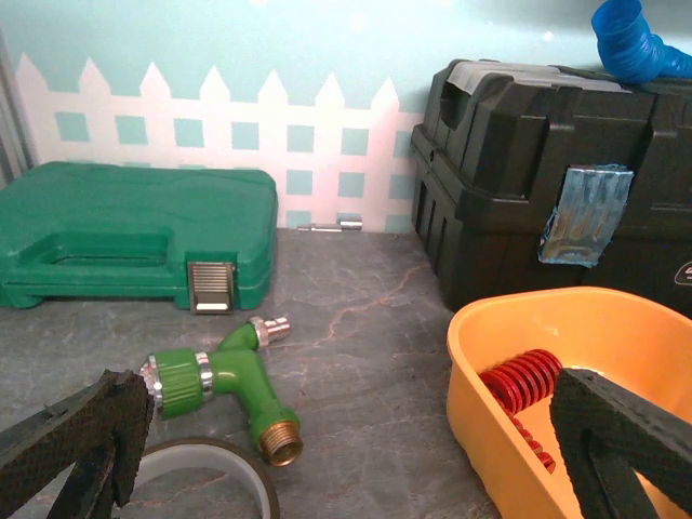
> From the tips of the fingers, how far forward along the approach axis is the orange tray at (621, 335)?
approximately 17 centimeters
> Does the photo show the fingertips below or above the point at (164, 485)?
above
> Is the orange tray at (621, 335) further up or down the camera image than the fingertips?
up
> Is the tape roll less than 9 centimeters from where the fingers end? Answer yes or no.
no
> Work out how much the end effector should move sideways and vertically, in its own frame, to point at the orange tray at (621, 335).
18 centimeters to the right / 10 centimeters down
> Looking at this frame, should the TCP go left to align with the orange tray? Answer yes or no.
no
